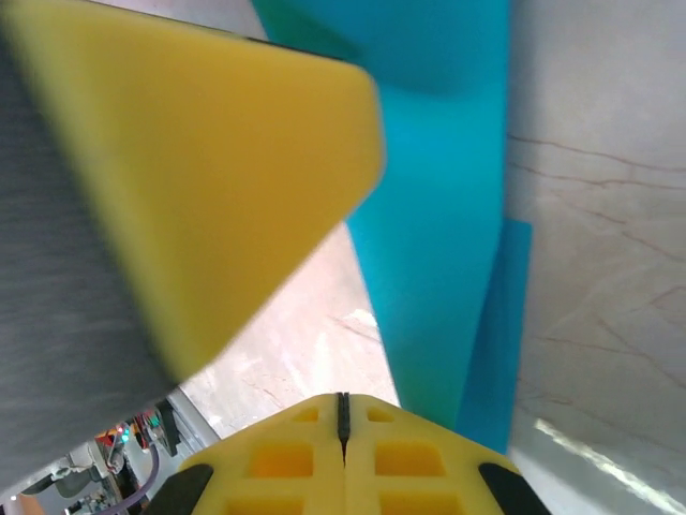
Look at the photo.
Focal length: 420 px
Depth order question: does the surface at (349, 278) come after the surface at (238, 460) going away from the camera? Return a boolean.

True

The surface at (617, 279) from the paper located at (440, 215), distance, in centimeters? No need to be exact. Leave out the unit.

3

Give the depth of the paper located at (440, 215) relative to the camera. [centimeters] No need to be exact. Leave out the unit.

8

